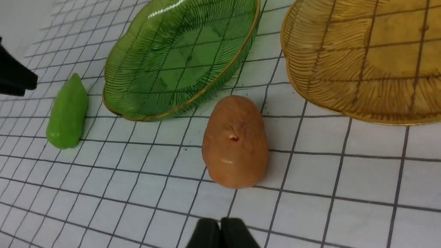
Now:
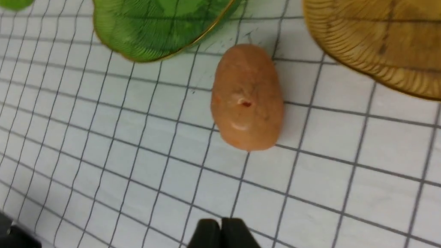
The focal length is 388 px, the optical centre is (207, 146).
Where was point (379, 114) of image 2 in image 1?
[353, 153]
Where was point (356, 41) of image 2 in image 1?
[332, 94]
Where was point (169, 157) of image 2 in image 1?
[156, 209]
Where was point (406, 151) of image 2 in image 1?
[380, 181]
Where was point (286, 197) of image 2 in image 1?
[269, 233]
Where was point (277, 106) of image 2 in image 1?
[263, 145]
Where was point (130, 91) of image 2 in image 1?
[126, 154]
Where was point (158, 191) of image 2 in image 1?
[141, 243]
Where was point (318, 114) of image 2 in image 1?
[299, 158]
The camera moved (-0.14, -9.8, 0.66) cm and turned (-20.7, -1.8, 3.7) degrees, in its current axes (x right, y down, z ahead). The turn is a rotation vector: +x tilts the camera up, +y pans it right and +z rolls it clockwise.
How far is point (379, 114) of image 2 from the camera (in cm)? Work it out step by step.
Same point in image 1: (353, 153)
Lens distortion: small
Without the rotation = (353, 153) rotated by (20.7, 1.8, -3.7) degrees = (373, -5)
Disparity in y = -5 - 114 = -119 px
Pixels from centre = -5 - 146 = -151 px
Depth = (focal length · move down - pixels from centre · move ahead) / disparity = (388 · (-9.8) - (-151) · 0.66) / (-119) = (-3802.4 - (-99.66)) / (-119) = -3702.74 / (-119) = 31.1 cm
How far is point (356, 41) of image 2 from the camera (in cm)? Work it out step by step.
Same point in image 1: (332, 94)
Lens distortion: small
Without the rotation = (332, 94) rotated by (20.7, 1.8, -3.7) degrees = (354, -75)
Disparity in y = -75 - 41 = -116 px
Pixels from centre = -75 - 146 = -221 px
Depth = (focal length · move down - pixels from centre · move ahead) / disparity = (388 · (-9.8) - (-221) · 0.66) / (-116) = (-3802.4 - (-145.86)) / (-116) = -3656.54 / (-116) = 31.5 cm
